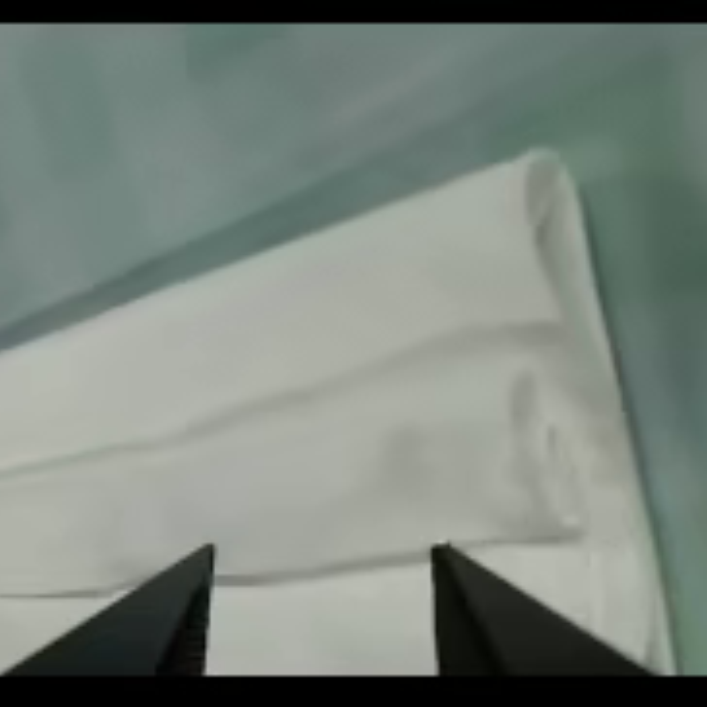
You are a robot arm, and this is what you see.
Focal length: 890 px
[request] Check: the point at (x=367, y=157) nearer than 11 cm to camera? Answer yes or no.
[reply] no
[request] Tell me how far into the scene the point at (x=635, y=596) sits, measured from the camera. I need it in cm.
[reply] Depth: 20.0 cm.
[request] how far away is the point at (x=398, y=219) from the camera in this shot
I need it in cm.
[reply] I'd say 21.6 cm.
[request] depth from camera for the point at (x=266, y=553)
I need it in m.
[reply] It's roughly 0.287 m from the lens.
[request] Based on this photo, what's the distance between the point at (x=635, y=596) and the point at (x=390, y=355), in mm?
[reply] It comes to 81 mm.
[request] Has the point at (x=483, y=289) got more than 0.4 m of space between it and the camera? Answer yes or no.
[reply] no
